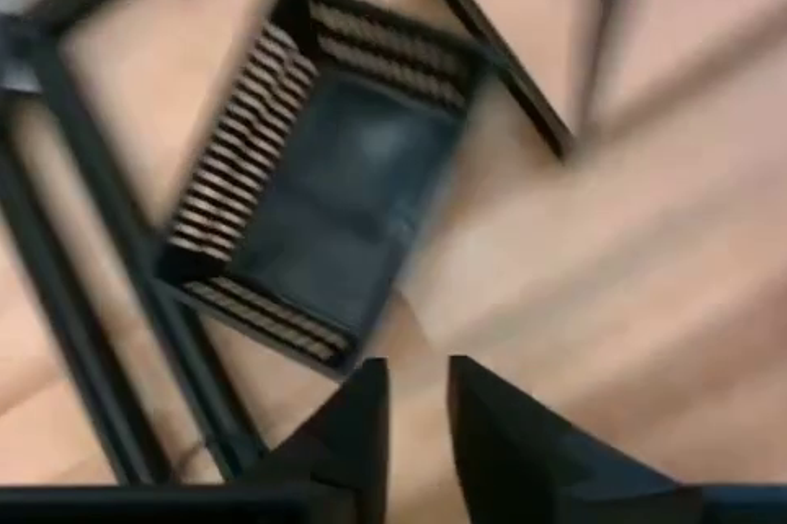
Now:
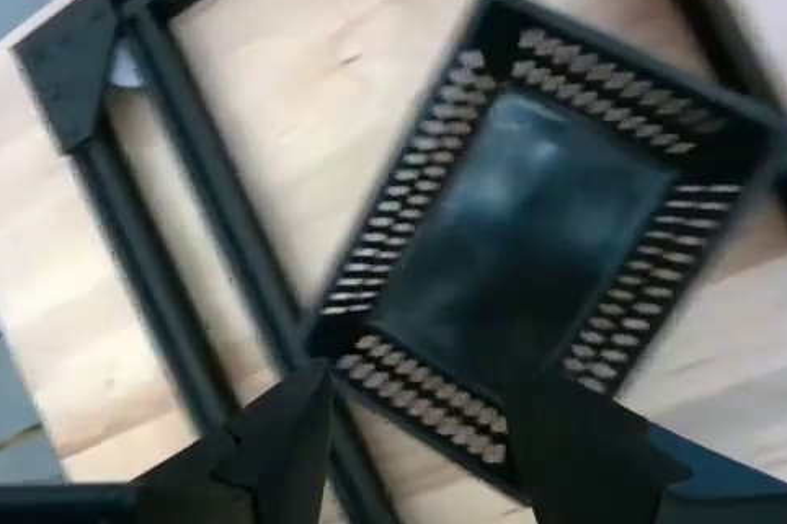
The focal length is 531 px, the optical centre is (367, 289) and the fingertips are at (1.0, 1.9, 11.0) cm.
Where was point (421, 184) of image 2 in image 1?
[258, 142]
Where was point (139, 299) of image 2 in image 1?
[28, 276]
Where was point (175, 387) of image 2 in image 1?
[61, 356]
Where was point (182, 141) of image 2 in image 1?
[65, 132]
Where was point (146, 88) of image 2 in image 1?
[37, 94]
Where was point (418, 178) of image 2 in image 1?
[253, 134]
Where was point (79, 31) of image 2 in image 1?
out of view
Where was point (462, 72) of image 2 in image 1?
[270, 45]
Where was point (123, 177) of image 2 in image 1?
[17, 172]
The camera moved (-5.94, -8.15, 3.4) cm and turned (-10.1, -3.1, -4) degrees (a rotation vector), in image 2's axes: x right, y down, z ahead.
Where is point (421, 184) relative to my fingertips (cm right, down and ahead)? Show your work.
Match in image 1: (258, 142)
Lens distortion: small
Without the rotation = (258, 142) rotated by (10.1, 3.1, 4) degrees = (296, 30)
Disparity in y = 30 − 184 = -154 px
Pixels from centre = 30 − 289 = -259 px
Depth = (focal length × move down − pixels from centre × move ahead) ÷ disparity = (531 × (-8.15) − (-259) × 3.4) ÷ (-154) = (-4327.65 − (-880.6)) ÷ (-154) = -3447.05 ÷ (-154) = 22.4 cm
Right of the camera = (x − centre x) × depth ÷ focal length = (421 − 367) × 22.4 ÷ 531 = 2.3 cm
Down from the camera = (y − centre y) × depth ÷ focal length = (184 − 289) × 22.4 ÷ 531 = -4.4 cm
Offset = (right, down, depth) − fingertips = (2.3, -4.4, 22.4) − (1.0, 1.9, 11.0) = (1.3, -6.3, 11.4) cm
If I closed now, would that point be between the fingertips? no
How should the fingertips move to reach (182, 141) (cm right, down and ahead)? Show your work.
Match in image 1: (65, 132)
Lens distortion: small
Without the rotation = (65, 132) rotated by (10.1, 3.1, 4) degrees = (97, 9)
Disparity in y = 9 − 141 = -132 px
Pixels from centre = 9 − 289 = -280 px
Depth = (focal length × move down − pixels from centre × move ahead) ÷ disparity = (531 × (-8.15) − (-280) × 3.4) ÷ (-132) = (-4327.65 − (-952)) ÷ (-132) = -3375.65 ÷ (-132) = 25.6 cm
Right of the camera = (x − centre x) × depth ÷ focal length = (182 − 367) × 25.6 ÷ 531 = -8.9 cm
Down from the camera = (y − centre y) × depth ÷ focal length = (141 − 289) × 25.6 ÷ 531 = -7.1 cm
Offset = (right, down, depth) − fingertips = (-8.9, -7.1, 25.6) − (1.0, 1.9, 11.0) = (-9.9, -9.0, 14.6) cm
If I closed now, would that point be between the fingertips? no
